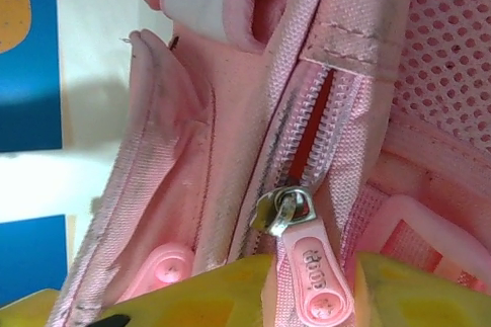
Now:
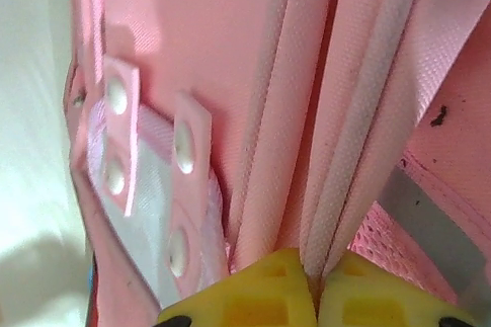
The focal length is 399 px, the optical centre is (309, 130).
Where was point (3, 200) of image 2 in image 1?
[83, 38]
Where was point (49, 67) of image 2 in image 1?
out of view
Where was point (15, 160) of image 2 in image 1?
[97, 2]
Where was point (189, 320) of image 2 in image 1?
on the gripper
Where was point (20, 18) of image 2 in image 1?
out of view
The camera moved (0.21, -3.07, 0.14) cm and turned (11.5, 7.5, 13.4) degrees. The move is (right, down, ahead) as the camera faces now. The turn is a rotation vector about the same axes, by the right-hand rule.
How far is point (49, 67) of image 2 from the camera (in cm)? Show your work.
Match in image 1: out of view, so can't triangulate
Estimated depth ≈ 58.0 cm
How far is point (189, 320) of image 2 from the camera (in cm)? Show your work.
Match in image 1: it moves with the camera, so can't triangulate
Estimated depth ≈ 6.3 cm
